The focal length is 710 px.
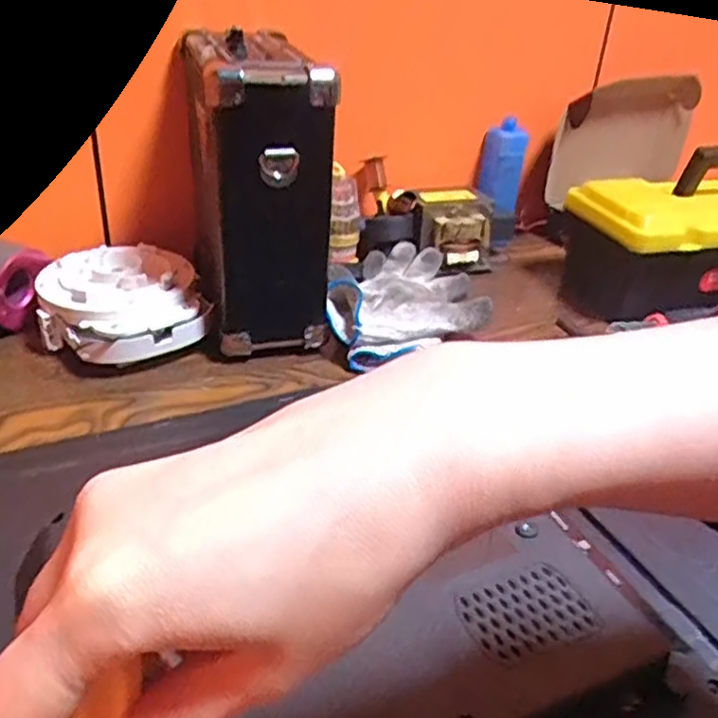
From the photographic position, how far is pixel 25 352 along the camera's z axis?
61.8 centimetres

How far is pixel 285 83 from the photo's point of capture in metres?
0.518

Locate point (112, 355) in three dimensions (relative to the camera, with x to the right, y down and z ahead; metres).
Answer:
(-0.203, -0.003, 0.581)

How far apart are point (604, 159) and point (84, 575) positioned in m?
0.878

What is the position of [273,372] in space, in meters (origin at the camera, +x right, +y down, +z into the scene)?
(-0.077, 0.012, 0.633)

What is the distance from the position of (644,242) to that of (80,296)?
1.659ft

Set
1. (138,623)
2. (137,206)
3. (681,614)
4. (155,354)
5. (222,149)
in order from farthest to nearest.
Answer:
(137,206), (155,354), (222,149), (681,614), (138,623)

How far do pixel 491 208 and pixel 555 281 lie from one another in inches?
5.25

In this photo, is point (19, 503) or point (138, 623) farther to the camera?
point (19, 503)

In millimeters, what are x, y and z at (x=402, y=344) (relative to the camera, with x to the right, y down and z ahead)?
(39, -13, 643)

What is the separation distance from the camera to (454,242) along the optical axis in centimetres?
77.5

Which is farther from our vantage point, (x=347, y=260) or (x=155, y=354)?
(x=347, y=260)

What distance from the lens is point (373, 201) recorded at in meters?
0.801

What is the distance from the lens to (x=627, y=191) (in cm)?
69.4

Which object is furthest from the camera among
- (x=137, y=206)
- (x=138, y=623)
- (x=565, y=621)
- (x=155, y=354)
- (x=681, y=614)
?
(x=137, y=206)

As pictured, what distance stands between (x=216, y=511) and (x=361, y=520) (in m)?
0.030

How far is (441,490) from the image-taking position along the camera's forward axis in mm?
151

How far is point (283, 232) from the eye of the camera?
0.583 meters

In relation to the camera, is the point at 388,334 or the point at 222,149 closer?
the point at 222,149

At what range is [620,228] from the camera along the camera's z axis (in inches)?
26.91

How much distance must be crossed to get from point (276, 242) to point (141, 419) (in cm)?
17.9

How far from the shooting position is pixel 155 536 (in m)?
0.145
